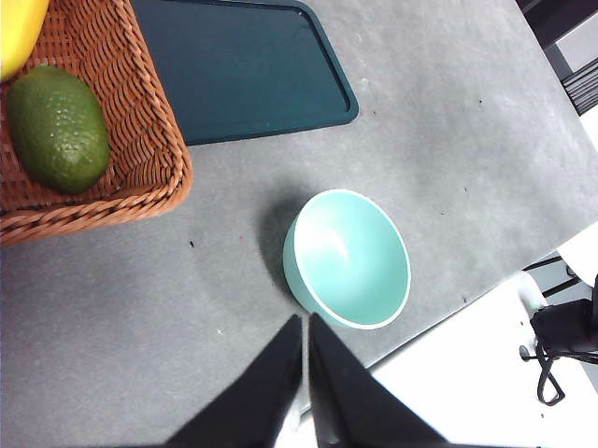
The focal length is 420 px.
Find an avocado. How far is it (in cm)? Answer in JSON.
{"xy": [59, 127], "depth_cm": 25.2}
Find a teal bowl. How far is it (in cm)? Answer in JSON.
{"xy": [348, 259], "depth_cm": 41.9}
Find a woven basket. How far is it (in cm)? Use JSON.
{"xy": [141, 140], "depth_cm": 30.0}
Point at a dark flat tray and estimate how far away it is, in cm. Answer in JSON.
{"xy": [238, 70], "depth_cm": 42.9}
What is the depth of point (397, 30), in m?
0.626
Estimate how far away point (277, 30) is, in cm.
48.3
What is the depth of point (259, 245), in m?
0.371
